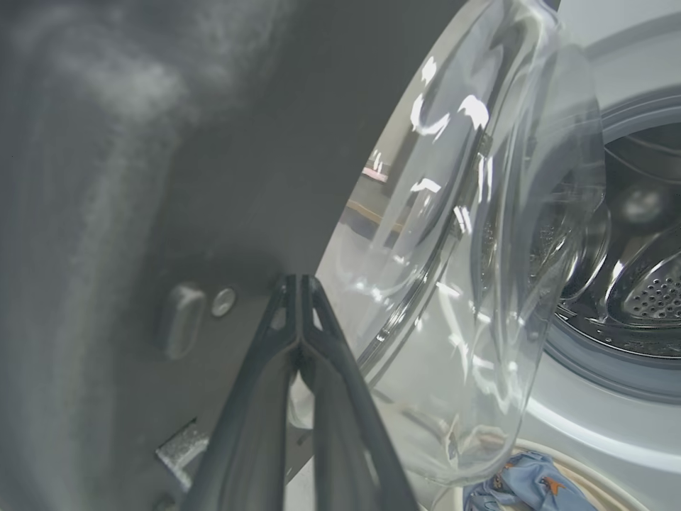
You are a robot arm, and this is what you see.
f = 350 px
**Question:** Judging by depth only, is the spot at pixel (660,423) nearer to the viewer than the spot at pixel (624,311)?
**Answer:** yes

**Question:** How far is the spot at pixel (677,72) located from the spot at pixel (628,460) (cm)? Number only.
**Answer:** 42.4

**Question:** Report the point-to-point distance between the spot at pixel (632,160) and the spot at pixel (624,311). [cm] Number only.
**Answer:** 27.7

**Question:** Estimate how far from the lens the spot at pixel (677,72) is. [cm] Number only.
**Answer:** 31.7

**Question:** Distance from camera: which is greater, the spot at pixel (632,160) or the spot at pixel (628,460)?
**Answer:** spot at pixel (632,160)

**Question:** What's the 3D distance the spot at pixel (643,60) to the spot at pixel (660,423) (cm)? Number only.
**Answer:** 39.2

